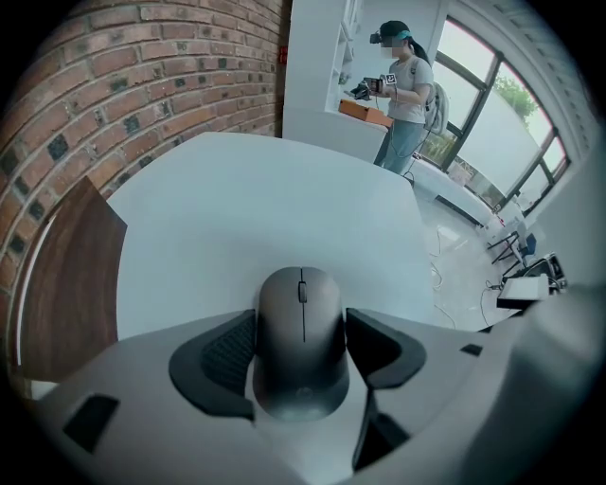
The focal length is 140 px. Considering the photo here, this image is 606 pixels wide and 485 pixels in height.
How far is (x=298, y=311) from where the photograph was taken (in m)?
0.081

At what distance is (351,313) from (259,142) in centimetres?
36.2

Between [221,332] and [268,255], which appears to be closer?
[221,332]

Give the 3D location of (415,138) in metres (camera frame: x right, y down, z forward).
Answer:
(0.833, -0.761, 0.750)

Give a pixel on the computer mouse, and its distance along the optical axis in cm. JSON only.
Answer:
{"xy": [302, 356], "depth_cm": 6.7}

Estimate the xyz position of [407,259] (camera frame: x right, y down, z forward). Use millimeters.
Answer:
(124, 21, 145)

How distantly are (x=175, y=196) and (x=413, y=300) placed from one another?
0.333 m

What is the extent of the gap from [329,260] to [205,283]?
116 mm

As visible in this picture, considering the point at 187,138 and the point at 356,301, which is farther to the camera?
the point at 187,138

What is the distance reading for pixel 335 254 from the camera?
14.0 cm

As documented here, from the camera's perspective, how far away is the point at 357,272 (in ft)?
0.429

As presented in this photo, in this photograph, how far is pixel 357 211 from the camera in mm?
178

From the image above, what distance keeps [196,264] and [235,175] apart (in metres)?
0.150

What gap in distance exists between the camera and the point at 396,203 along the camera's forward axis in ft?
0.664

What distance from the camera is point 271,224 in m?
0.153

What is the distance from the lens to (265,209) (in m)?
0.164

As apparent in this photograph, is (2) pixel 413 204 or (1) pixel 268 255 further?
(2) pixel 413 204

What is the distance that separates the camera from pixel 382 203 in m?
0.196
